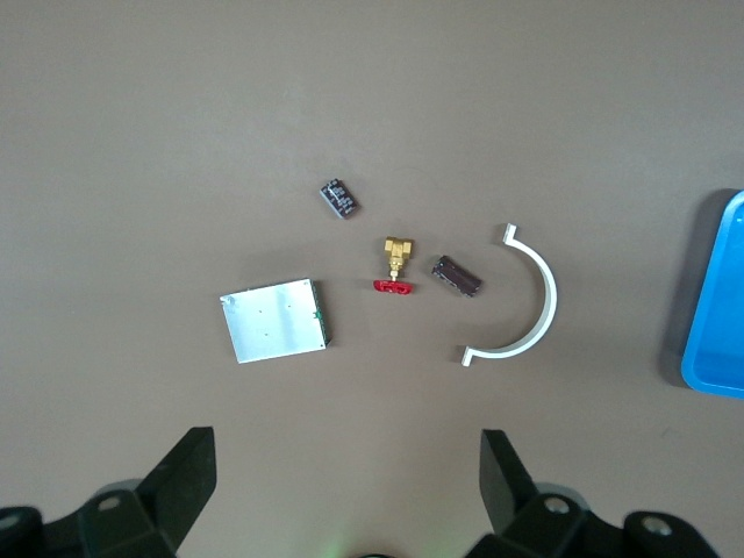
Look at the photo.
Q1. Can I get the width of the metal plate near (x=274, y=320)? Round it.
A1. 13 centimeters

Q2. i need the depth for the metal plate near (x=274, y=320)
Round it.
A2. 61 centimeters

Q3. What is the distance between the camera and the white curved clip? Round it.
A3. 59 centimeters

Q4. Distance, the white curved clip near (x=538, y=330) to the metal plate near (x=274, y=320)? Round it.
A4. 35 centimeters

